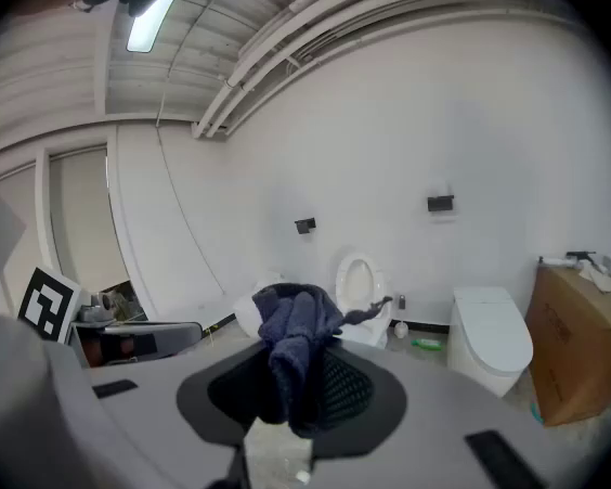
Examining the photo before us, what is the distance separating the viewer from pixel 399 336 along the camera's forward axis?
3.946ft

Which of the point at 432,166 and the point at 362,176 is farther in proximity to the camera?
the point at 362,176

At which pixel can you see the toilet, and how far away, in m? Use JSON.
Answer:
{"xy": [362, 291], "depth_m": 1.113}

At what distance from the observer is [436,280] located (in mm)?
1073

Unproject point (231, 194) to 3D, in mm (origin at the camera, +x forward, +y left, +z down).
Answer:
(2124, 1029, -714)

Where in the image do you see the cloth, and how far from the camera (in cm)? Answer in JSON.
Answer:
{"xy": [295, 340], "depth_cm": 7.9}

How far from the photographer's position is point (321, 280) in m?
1.709

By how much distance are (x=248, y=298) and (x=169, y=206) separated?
1.378 meters

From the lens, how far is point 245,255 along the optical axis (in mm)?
2234

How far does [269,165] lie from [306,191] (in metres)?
0.580

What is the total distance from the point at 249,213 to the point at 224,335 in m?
1.596

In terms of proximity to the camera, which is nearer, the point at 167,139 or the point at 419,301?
the point at 419,301

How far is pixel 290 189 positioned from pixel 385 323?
4.767ft

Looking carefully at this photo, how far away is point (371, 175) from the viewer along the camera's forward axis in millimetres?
1201

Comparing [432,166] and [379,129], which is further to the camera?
[379,129]

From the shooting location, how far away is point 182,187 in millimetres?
1602

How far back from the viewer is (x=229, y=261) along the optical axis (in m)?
2.027

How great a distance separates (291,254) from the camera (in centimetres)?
186.2

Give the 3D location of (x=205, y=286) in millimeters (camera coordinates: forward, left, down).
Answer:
(1741, 1221, 507)
